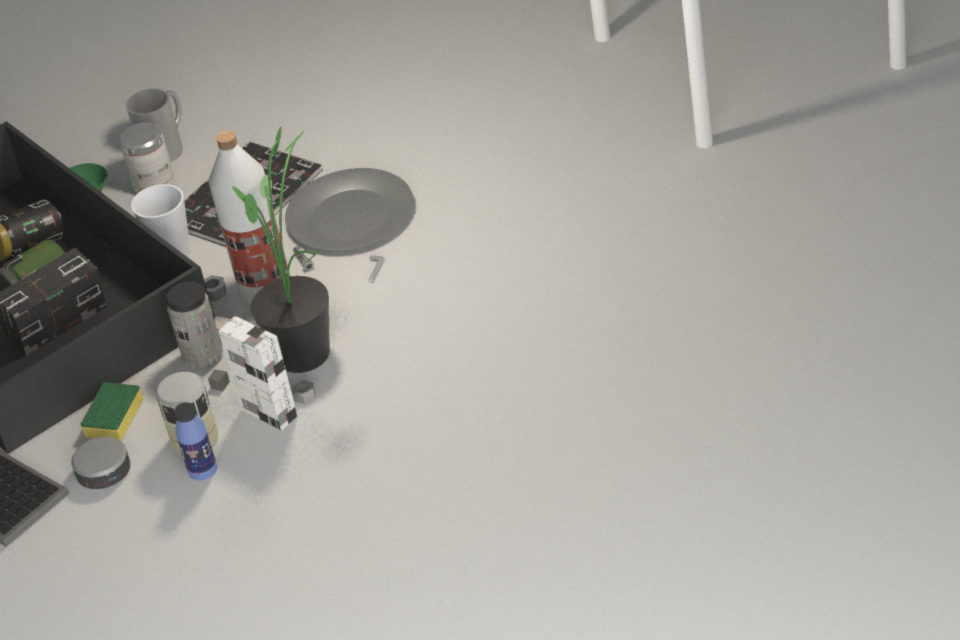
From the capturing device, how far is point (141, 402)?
3.72 m

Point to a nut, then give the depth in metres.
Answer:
[307,391], 3.667 metres

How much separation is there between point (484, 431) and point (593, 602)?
39.1cm

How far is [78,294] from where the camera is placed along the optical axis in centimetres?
385.1

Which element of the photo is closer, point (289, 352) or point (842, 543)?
point (842, 543)

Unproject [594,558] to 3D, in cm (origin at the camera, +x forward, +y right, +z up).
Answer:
(334.5, 16.0, -33.4)

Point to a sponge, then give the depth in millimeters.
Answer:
(112,411), 3675 millimeters

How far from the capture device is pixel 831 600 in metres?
3.23

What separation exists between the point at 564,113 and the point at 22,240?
3.117 ft

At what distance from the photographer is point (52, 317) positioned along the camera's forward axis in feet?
12.60

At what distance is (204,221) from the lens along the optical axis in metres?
4.04

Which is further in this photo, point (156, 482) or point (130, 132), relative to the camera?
point (130, 132)

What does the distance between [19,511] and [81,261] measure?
1.598 feet

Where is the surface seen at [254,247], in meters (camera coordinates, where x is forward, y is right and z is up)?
(3.784, -0.357, 0.115)

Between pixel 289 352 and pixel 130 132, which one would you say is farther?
pixel 130 132

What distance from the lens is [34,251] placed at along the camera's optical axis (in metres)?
3.91

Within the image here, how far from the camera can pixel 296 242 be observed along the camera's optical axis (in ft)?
13.04

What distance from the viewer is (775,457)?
3444 millimetres

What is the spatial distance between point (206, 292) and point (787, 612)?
111.8 centimetres
